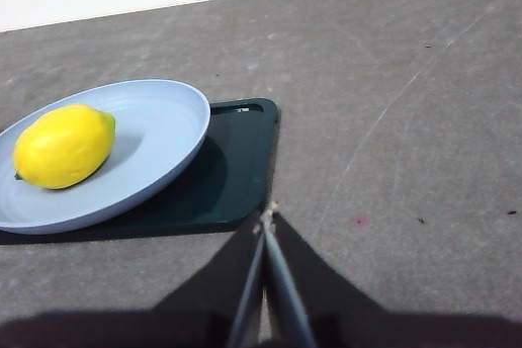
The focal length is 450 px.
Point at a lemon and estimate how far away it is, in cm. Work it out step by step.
Position in the image: (67, 144)
Opposite edges: (24, 179), (105, 113)
Size in pixels = sqrt((105 - 24)^2 + (179 - 113)^2) = 104 px
Actual size ≈ 7.5 cm
Distance = focal length * actual size / size in pixels = 450 * 7.5 / 104 = 32.5 cm
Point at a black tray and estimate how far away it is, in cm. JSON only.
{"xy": [224, 186], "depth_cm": 33.7}
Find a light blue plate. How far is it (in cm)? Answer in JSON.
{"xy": [161, 115], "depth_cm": 41.7}
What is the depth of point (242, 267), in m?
0.095
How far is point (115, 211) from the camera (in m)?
0.307
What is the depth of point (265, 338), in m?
0.232
